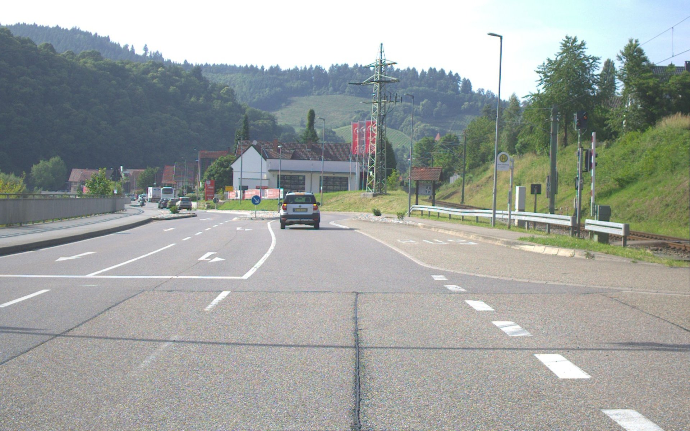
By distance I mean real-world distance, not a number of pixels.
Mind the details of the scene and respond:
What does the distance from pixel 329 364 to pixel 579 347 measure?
9.47 ft

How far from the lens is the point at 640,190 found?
77816mm

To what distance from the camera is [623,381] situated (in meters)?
10.2

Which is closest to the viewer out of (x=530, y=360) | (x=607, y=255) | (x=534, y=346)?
(x=530, y=360)

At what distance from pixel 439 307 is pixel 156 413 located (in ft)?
28.3

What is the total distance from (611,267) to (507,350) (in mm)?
13890

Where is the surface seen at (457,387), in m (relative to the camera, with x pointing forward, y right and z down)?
(9.90, 0.92, 1.41)

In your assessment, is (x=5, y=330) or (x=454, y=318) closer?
(x=5, y=330)

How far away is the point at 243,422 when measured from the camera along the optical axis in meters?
8.25

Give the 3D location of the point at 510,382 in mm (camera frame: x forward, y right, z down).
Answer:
(10132, 1383, 1403)

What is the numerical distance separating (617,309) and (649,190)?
5849cm

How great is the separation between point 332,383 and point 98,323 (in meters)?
5.15

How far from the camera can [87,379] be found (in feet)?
33.0

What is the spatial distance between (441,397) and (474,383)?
2.66 feet

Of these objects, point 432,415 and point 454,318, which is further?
point 454,318

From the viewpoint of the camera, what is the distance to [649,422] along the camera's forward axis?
8433 millimetres

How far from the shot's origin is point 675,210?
61740mm

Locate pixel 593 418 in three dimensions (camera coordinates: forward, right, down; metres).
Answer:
(8.57, 1.74, 1.44)

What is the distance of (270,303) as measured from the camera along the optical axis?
17.0m

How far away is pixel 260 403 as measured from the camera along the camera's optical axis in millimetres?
9002

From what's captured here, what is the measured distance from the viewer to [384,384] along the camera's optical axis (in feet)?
32.8

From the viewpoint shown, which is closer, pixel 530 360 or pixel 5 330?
pixel 530 360

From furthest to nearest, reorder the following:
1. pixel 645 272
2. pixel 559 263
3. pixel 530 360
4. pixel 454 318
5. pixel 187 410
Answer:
1. pixel 559 263
2. pixel 645 272
3. pixel 454 318
4. pixel 530 360
5. pixel 187 410
